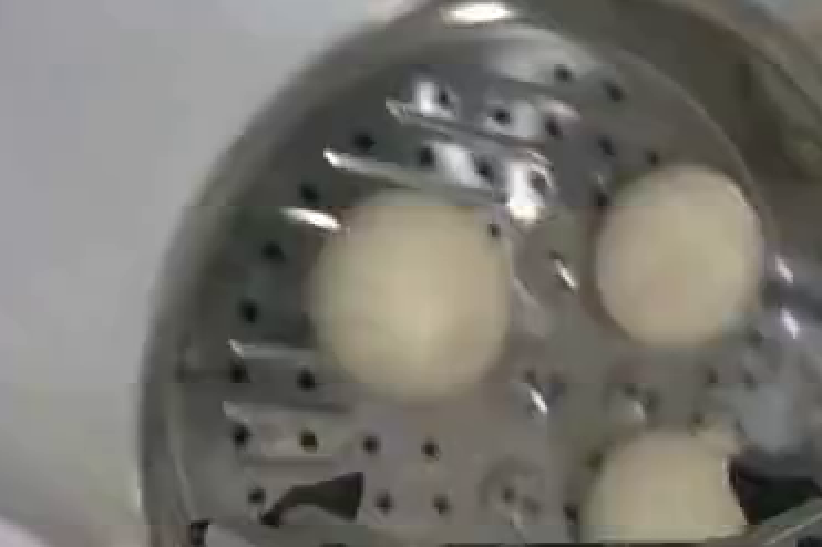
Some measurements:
<question>Not the length, the width: how wide is the bun?</question>
<answer>about 0.069 m</answer>
<question>In three-dimensional space, how far apart are the steamer seen at x=202, y=397 and the bun seen at x=415, y=291?</question>
<answer>about 0.091 m</answer>
